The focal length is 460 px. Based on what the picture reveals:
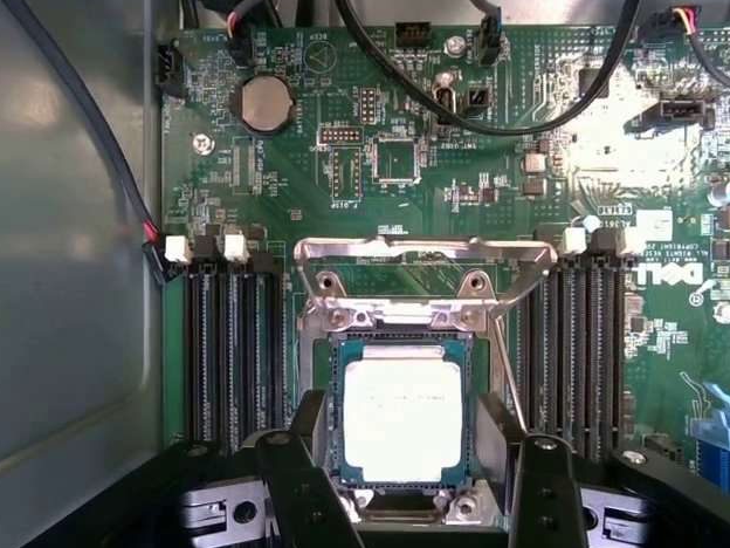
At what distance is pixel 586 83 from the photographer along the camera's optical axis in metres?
0.173

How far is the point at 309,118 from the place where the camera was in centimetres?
17.6

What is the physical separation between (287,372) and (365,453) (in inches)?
1.64

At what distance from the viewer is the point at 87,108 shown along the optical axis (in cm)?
13.4

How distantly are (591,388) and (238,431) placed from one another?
0.438 ft

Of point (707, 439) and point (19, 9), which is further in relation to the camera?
point (707, 439)

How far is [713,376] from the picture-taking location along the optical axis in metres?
0.172

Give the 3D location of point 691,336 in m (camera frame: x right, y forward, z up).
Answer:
(0.124, 0.172, -0.024)

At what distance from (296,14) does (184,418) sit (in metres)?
0.169

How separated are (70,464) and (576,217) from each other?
0.606 feet

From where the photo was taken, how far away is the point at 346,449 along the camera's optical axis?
16.7 centimetres

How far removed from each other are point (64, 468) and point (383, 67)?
15.3 centimetres

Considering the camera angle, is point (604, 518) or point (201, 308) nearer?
point (604, 518)

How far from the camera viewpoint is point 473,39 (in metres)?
0.173

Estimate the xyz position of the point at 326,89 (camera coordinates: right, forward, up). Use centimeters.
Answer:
(-1.5, 17.5, 7.0)

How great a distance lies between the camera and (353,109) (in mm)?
175

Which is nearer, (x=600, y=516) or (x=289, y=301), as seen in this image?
(x=600, y=516)

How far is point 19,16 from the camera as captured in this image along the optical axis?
109 millimetres

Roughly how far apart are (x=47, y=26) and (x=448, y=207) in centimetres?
13.3

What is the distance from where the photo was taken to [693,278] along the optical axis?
0.172m

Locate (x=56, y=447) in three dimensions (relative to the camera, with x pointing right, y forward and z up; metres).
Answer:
(-0.083, 0.123, -0.047)
